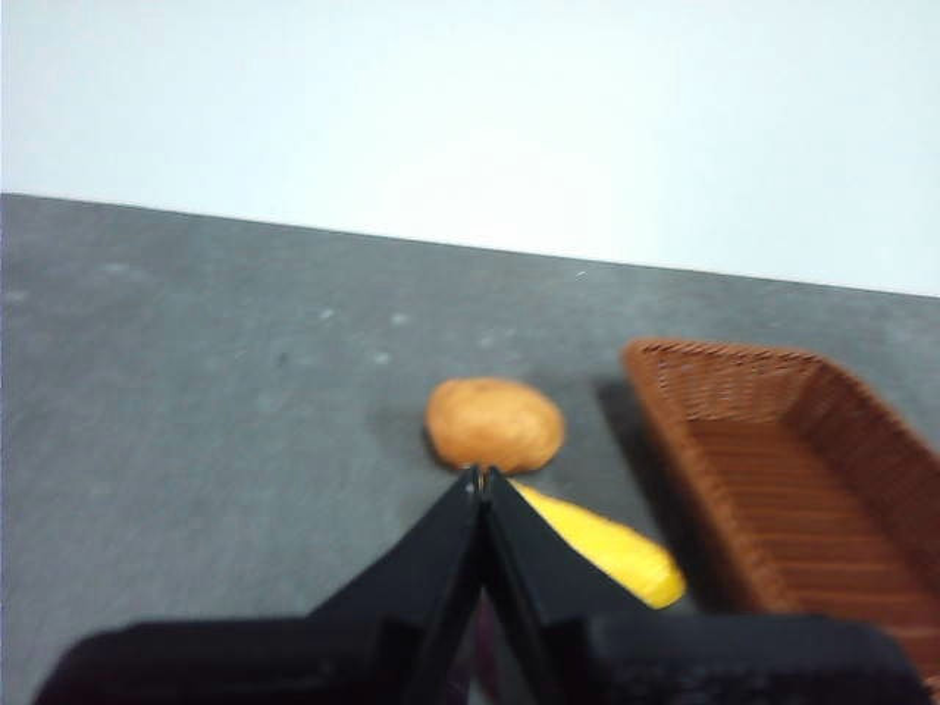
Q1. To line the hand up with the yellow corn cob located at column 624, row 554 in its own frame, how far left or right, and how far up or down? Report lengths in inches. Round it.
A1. right: 3in, then down: 6in

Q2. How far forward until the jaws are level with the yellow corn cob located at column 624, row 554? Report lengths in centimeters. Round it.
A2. 18cm

